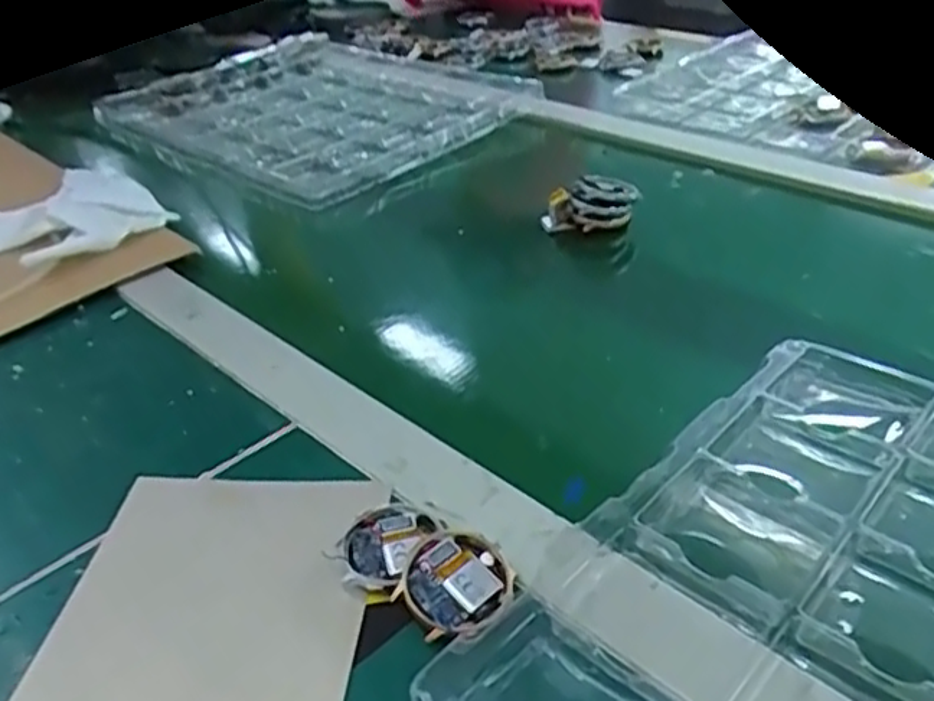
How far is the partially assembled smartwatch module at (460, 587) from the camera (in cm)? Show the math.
Opposite edges: (410, 612), (497, 547)
Physical span ≈ 4.4 cm
Apparent span = √((497 - 410)² + (612 - 547)²) = 109 px
Focal length ≈ 820 px
Depth = focal length · physical span / apparent span = 820 · 4.4 / 109 = 33.1 cm
